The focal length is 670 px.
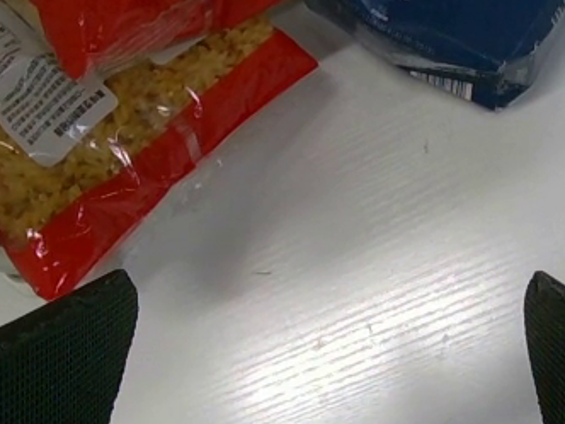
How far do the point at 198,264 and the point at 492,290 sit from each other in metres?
0.17

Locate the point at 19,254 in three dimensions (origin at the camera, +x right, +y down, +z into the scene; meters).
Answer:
(-0.113, 0.018, 0.301)

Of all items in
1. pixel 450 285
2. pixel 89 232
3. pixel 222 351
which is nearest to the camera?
pixel 89 232

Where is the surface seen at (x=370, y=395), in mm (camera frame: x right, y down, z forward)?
(47, 97, 352)

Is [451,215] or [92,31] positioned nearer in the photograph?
[92,31]

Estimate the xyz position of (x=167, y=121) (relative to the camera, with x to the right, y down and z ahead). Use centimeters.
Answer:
(-5.2, -4.1, 31.2)

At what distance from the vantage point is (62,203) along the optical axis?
0.30 m

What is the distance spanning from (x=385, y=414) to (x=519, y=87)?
0.615 feet

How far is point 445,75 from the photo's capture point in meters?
0.35

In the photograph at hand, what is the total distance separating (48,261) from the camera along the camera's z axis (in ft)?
0.97

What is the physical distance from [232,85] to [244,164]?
0.261 ft

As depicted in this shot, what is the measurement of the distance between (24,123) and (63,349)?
20.8 cm

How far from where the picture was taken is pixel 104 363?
0.446 ft

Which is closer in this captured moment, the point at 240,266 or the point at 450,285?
the point at 450,285

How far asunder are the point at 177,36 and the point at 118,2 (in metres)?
0.04

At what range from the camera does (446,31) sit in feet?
1.02

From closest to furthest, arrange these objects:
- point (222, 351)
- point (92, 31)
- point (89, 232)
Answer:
point (92, 31) → point (89, 232) → point (222, 351)

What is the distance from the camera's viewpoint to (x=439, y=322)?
34.9 centimetres

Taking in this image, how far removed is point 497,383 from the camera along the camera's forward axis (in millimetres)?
333

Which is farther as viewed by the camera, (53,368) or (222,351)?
(222,351)

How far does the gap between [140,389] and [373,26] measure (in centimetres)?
23.9

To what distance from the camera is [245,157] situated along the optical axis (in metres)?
0.40

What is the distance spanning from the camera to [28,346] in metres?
0.10
